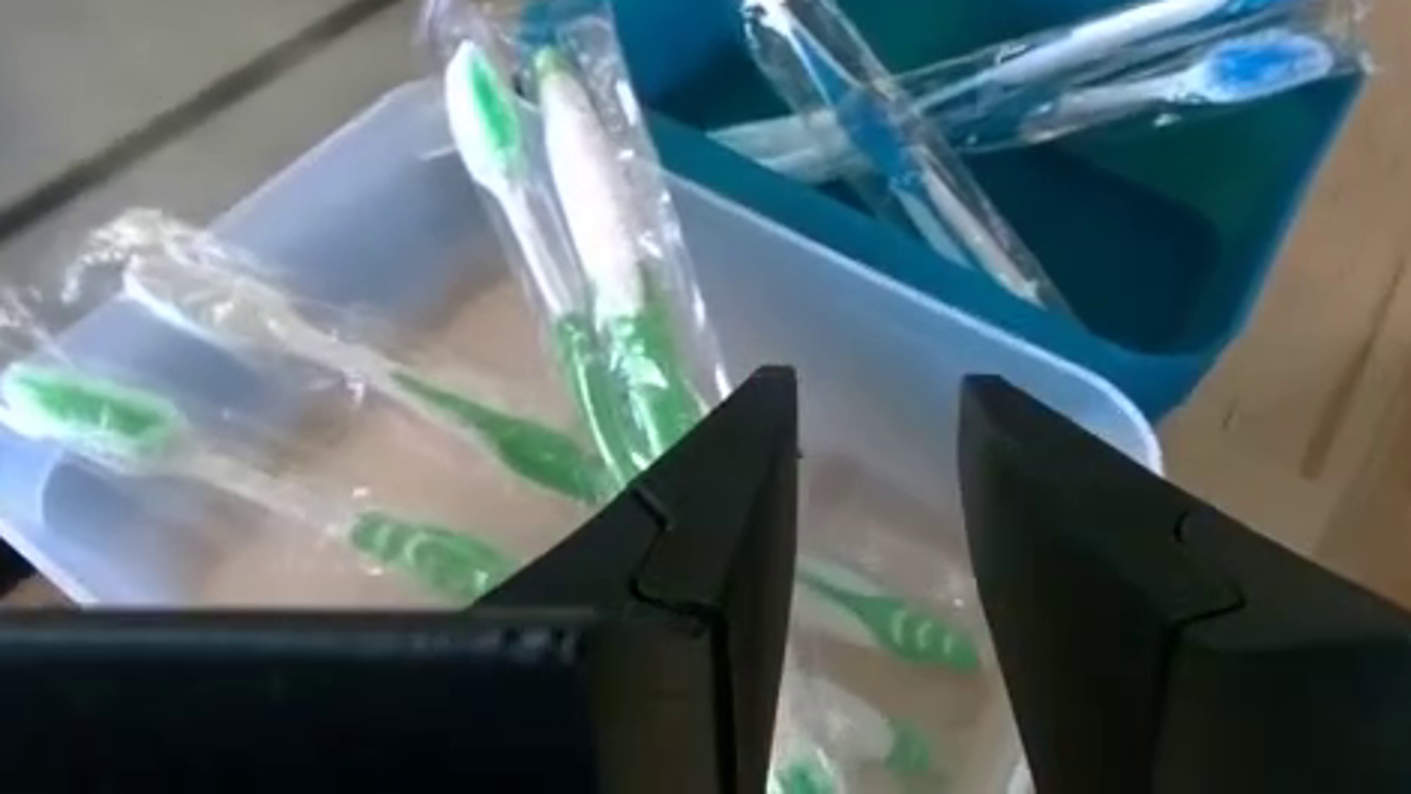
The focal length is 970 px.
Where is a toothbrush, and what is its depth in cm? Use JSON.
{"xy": [217, 301], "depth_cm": 18.5}
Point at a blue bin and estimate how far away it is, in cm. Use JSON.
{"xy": [1154, 211], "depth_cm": 29.1}
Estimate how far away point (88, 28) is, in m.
1.877
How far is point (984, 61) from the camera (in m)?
0.253
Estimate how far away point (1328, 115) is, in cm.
23.0
